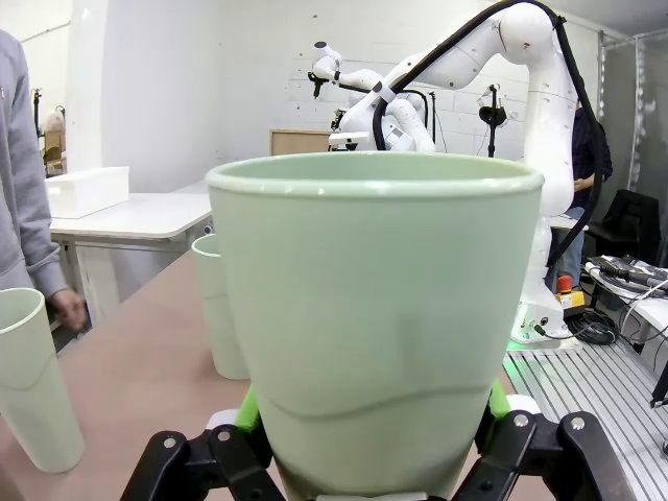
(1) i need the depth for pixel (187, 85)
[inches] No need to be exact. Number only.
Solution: 97
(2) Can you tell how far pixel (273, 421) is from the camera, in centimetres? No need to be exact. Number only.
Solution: 9
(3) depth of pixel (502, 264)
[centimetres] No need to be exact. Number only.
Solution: 6
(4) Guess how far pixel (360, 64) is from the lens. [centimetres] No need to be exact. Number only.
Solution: 308
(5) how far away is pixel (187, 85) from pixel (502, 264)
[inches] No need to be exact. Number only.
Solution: 115
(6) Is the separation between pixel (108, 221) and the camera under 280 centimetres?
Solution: Yep
